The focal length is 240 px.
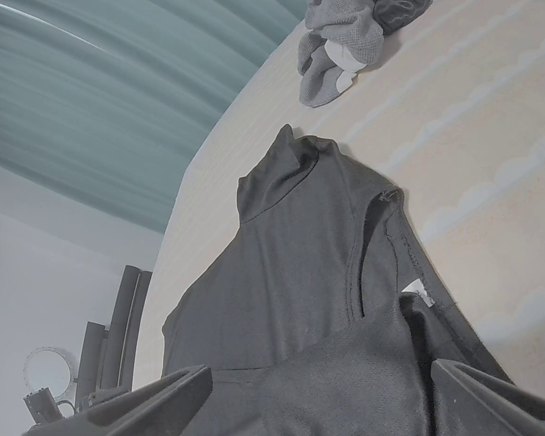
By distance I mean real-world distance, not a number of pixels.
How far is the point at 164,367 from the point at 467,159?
653 millimetres

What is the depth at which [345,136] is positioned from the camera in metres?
0.265

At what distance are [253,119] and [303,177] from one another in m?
0.457

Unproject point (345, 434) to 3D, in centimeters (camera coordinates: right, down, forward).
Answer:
(4.3, 14.3, 11.7)

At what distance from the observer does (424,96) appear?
0.191m

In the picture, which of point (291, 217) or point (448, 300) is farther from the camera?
point (291, 217)

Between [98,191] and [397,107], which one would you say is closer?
[397,107]

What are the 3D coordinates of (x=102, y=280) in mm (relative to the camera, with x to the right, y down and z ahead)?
(-1670, 548, 2099)

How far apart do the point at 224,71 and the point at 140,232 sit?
6.314ft

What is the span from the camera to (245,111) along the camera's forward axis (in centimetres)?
82.5

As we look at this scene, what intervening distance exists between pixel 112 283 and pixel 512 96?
277.2 cm

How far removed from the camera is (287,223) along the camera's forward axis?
274 mm

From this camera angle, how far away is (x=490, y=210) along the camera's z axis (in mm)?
110

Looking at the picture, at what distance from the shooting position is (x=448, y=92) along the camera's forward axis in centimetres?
16.8

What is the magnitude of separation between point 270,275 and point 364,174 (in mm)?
144

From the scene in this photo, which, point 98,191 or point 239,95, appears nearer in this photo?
point 239,95

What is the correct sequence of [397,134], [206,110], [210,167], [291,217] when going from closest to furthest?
1. [397,134]
2. [291,217]
3. [210,167]
4. [206,110]

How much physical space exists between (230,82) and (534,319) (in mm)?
1558

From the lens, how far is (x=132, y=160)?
1.798m

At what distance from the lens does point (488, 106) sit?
132mm

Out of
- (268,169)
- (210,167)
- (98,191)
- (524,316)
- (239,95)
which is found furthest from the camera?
(98,191)

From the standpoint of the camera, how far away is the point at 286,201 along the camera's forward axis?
29.3 centimetres

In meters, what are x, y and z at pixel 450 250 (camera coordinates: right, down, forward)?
(0.110, 0.018, 0.124)
